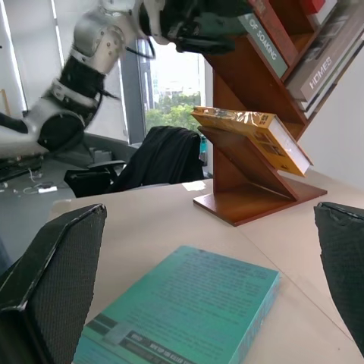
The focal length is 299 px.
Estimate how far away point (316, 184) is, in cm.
76.7
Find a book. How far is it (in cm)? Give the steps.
Position in the image: (251, 136)
Opposite edges: (216, 107), (309, 161)
Apparent size = sqrt((309 - 216)^2 + (161 - 107)^2) = 108 px
Real size ≈ 19.9 cm
Distance from the camera = focal length * real size / apparent size = 299 * 19.9 / 108 = 55.1 cm
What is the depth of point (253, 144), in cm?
56.8
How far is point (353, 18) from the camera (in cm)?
50.8
